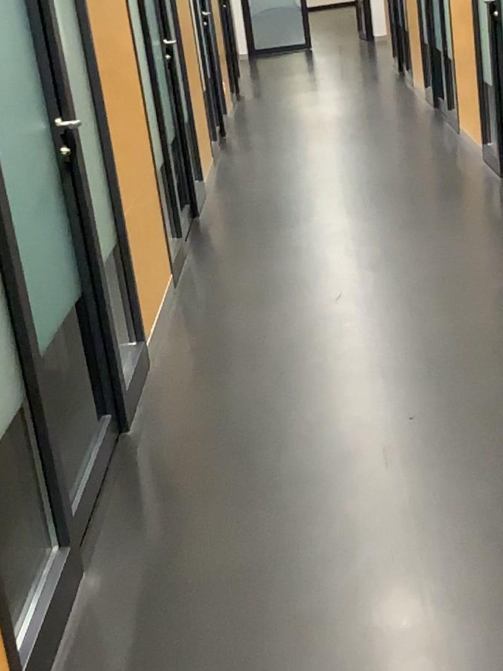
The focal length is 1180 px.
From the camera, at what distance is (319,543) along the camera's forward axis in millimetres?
2932

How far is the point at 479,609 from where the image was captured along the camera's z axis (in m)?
2.54

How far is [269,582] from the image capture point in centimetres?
279

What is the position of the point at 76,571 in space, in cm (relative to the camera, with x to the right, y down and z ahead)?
(-43, 58, 295)

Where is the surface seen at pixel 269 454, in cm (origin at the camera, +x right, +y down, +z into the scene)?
(5, 35, 349)

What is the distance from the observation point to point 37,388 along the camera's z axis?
12.1 ft

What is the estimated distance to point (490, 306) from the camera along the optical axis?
14.7 feet

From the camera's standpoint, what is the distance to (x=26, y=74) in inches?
133

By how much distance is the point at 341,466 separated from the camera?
11.0 ft

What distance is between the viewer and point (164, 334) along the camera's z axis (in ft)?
15.6

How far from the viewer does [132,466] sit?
3536 mm
